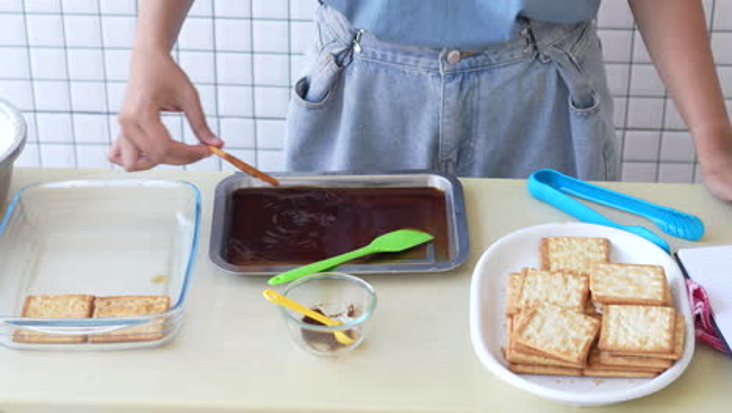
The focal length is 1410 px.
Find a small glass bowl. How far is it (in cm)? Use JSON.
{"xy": [332, 305], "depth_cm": 130.6}
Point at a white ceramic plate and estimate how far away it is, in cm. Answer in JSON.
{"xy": [526, 257], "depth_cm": 136.9}
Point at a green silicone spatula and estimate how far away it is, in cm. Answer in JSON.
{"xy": [373, 247], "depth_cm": 136.6}
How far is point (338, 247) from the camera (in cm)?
138.1
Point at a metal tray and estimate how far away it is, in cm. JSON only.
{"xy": [348, 180], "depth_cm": 147.7}
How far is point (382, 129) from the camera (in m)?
1.666
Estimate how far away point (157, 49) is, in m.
1.460
